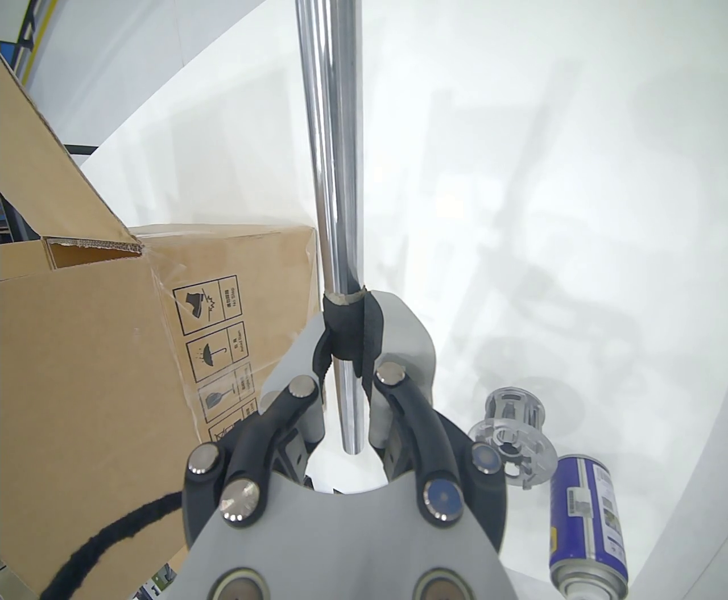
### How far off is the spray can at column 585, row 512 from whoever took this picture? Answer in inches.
6.7 inches

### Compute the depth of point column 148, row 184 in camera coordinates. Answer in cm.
43.4 centimetres

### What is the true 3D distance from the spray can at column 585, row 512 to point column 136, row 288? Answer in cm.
31.8 centimetres

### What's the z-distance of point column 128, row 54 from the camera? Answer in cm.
129.2 centimetres

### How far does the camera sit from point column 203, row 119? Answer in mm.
321 millimetres

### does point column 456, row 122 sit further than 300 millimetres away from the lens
no

